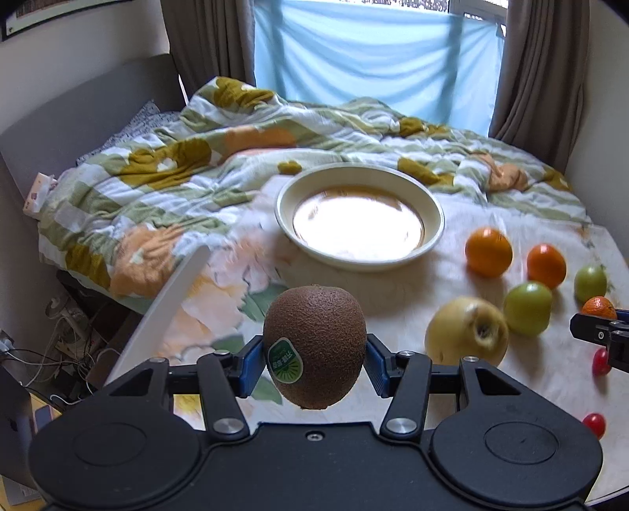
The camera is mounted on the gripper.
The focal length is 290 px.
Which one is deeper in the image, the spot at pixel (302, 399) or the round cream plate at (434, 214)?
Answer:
The round cream plate at (434, 214)
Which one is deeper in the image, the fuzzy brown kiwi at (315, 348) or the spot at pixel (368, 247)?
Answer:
The spot at pixel (368, 247)
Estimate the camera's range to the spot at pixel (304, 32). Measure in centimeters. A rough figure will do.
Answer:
112 centimeters
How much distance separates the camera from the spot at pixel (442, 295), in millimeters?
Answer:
279 millimeters
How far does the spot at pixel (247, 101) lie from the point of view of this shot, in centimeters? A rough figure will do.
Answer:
91 centimeters
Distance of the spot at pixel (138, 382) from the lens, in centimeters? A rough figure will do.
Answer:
8 centimeters
